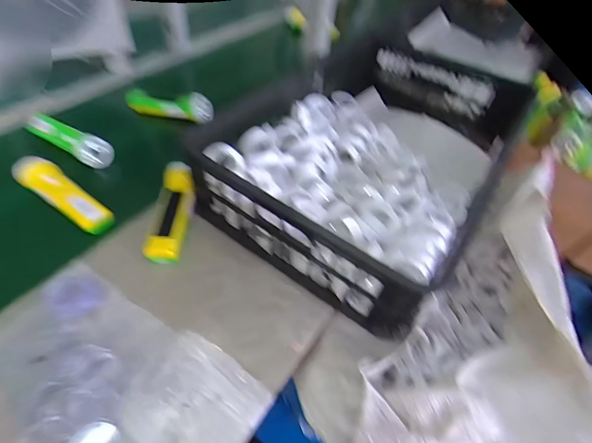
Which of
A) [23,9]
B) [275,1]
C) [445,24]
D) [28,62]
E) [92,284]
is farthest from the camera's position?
[275,1]

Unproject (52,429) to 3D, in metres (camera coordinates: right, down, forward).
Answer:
(-0.245, 0.209, 0.335)

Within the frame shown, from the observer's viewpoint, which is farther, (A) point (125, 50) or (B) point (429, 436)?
(A) point (125, 50)

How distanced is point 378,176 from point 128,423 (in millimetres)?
512

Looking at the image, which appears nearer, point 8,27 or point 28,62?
point 8,27

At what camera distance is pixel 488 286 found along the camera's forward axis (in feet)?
1.988

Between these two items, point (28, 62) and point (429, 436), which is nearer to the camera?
point (429, 436)

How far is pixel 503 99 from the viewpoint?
661 mm

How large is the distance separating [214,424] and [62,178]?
17.05 inches

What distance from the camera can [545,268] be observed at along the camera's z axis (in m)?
0.519

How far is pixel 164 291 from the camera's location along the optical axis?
1.456 ft

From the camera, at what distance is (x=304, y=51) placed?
66.7 centimetres

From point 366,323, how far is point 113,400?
304 mm

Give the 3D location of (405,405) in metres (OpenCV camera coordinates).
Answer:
(0.131, 0.221, 0.400)

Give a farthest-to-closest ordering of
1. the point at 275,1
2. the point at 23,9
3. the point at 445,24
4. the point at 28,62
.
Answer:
the point at 275,1, the point at 445,24, the point at 28,62, the point at 23,9

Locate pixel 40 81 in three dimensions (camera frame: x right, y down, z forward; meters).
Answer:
(-0.691, -0.379, 0.901)

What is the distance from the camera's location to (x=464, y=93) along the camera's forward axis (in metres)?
0.715

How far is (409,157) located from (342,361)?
39.5 centimetres

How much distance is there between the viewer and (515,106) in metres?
0.612

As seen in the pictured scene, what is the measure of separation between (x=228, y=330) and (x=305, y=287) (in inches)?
4.61

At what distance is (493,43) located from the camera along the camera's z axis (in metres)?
1.093

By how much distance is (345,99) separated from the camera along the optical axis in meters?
0.765

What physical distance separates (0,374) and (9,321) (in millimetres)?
77
